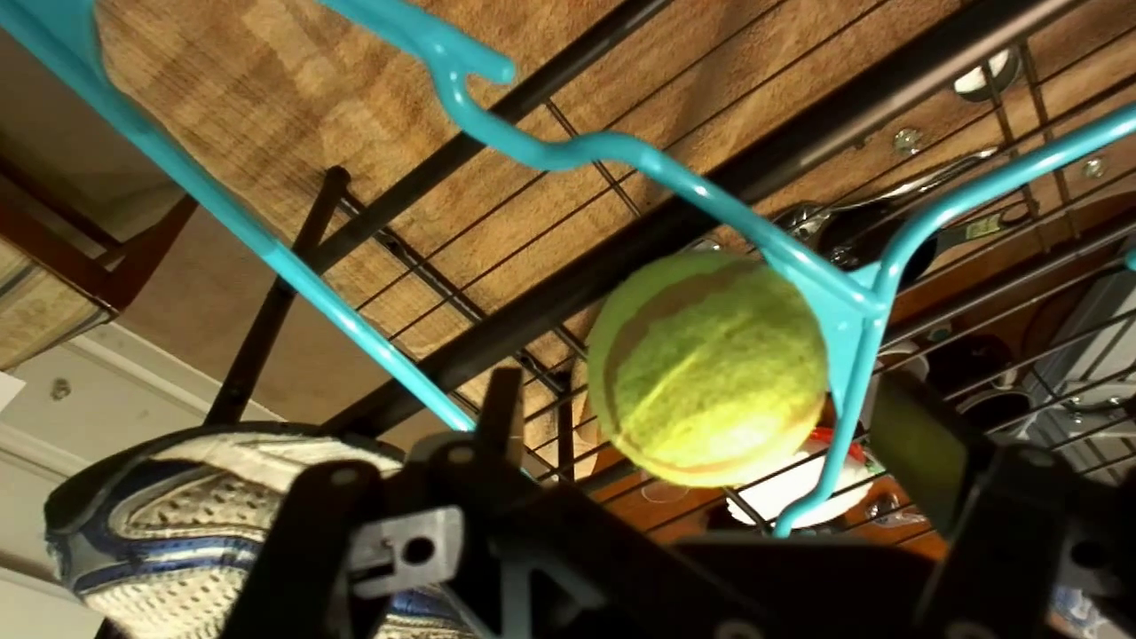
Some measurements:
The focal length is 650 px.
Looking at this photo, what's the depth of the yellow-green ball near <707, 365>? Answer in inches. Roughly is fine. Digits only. 6
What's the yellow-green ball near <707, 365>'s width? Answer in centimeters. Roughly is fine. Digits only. 6
